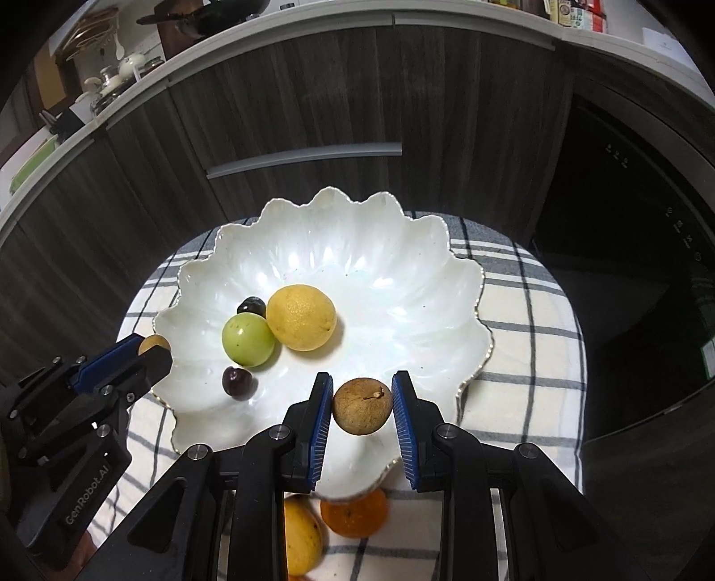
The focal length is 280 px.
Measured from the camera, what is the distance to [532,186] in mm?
603

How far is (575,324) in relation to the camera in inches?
9.11

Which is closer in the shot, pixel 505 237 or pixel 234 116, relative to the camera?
pixel 505 237

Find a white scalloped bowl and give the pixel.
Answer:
(402, 285)

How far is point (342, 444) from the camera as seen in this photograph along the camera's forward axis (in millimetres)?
191

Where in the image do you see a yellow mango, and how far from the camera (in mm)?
(302, 534), 140 mm

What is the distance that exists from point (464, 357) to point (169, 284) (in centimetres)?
39.3

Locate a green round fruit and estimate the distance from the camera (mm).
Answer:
(248, 338), 216 mm

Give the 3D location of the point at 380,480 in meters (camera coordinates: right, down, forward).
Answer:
(0.011, 0.096, 0.132)

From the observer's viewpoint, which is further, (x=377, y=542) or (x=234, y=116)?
(x=234, y=116)

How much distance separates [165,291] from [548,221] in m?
0.861

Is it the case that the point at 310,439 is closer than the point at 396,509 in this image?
Yes

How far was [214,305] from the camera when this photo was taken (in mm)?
262

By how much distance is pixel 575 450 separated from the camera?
0.541ft

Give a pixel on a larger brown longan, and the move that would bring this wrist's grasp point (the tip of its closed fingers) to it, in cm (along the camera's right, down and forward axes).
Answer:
[362,405], offset (-0.1, 0.3, -2.2)

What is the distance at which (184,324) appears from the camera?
23.1 centimetres

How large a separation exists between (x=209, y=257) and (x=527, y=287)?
1.139 ft

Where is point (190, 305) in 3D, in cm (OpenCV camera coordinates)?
(-17.4, -0.3, 24.2)

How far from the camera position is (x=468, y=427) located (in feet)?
0.648

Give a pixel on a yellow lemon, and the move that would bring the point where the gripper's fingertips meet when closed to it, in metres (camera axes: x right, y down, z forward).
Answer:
(302, 317), offset (-0.047, -0.030, 0.080)

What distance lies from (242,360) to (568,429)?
0.299 meters

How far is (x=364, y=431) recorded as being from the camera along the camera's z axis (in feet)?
0.358
